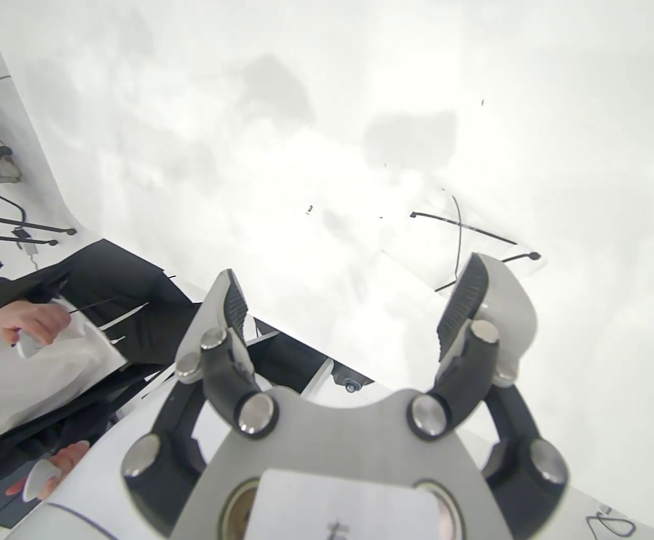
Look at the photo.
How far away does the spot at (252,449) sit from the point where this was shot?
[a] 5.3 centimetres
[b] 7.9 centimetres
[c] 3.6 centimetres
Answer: a
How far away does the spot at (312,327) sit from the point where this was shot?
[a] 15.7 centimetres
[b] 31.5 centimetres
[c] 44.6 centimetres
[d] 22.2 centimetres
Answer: b
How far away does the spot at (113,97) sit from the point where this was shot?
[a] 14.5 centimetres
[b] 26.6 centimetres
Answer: b
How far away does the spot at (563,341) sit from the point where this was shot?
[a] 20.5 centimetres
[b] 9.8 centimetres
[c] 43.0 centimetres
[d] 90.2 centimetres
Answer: a
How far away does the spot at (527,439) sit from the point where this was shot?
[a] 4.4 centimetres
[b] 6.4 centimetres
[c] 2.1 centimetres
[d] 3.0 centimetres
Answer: b
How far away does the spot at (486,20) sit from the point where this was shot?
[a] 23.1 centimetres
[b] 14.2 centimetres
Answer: b
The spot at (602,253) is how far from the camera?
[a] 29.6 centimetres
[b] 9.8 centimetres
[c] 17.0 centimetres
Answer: c
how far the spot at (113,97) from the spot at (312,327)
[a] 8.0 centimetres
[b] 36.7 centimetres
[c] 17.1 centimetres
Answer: b
